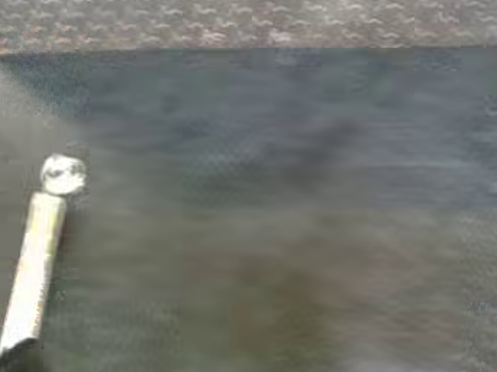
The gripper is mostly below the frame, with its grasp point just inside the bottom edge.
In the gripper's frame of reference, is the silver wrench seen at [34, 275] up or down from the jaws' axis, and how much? down by 11.6 centimeters
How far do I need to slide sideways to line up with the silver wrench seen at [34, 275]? left by 16.4 centimeters
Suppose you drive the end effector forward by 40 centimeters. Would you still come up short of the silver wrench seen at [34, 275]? nope
